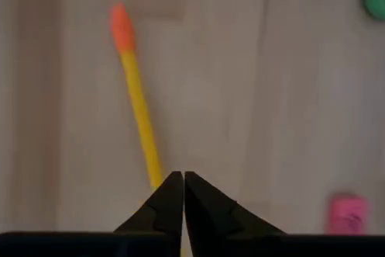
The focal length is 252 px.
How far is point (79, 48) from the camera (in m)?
0.141
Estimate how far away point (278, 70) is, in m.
0.151
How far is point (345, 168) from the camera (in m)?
0.162
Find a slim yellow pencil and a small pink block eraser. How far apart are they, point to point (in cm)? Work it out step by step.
Slim yellow pencil: at (139, 113), depth ~ 14.4 cm
Small pink block eraser: at (347, 213), depth ~ 16.2 cm
Offset across the image ~ 14.8 cm
Depth offset = 16.2 - 14.4 = 1.8 cm
Straight-line distance = sqrt(offset across the image**2 + depth offset**2) = sqrt(14.8**2 + 1.8**2) = 14.9 cm
